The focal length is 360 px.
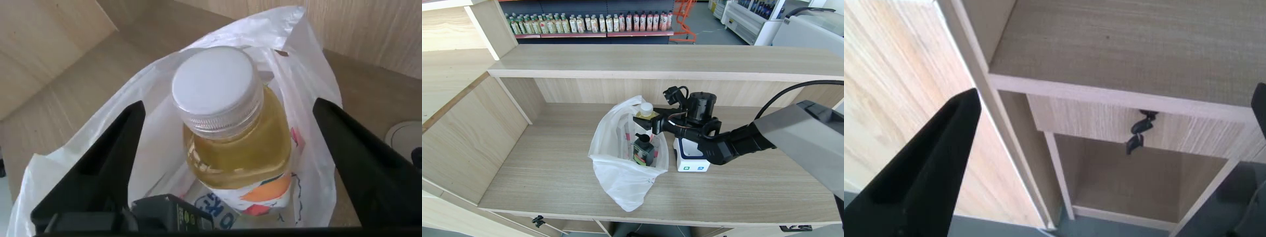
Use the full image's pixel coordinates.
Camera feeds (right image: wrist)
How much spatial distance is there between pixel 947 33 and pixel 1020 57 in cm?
8.9

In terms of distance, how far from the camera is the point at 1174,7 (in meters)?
0.40

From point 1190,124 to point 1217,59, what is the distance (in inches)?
3.15

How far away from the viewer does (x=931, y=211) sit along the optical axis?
0.10m

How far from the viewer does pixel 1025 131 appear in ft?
1.72

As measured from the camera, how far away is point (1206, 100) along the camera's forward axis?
331mm

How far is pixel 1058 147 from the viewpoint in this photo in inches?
22.95

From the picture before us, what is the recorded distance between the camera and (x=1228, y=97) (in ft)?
1.08

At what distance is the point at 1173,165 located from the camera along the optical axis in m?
0.91

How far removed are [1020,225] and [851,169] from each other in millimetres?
445

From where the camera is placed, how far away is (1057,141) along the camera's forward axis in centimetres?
56.3

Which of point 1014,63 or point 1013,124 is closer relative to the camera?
point 1014,63

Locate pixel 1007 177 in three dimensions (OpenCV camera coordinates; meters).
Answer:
(-0.079, 0.101, 0.605)

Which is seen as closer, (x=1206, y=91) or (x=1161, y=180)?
(x=1206, y=91)

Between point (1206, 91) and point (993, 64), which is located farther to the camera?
point (993, 64)

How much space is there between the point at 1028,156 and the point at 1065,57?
24.6 cm

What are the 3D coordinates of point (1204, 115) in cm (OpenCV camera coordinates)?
(14.9, -0.3, 34.5)

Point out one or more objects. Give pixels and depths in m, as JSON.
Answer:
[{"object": "drawer handle", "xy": [1138, 132], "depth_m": 0.379}]
